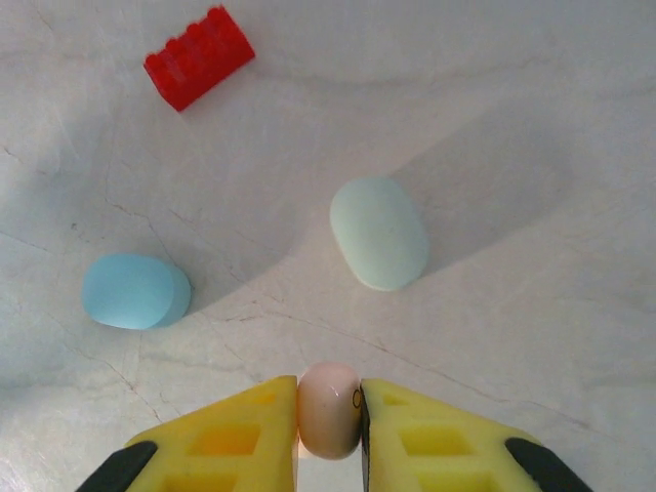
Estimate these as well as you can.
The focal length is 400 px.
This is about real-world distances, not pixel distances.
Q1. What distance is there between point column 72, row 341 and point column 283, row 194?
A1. roughly 16.1 cm

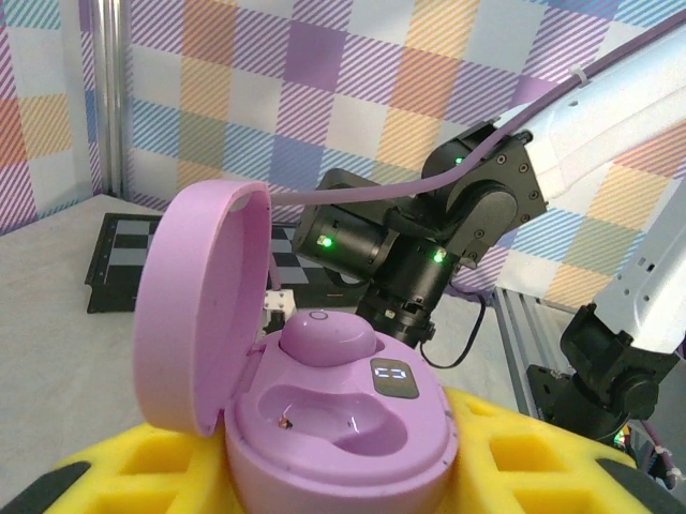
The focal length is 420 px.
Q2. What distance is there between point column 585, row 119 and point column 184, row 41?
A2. roughly 63.6 cm

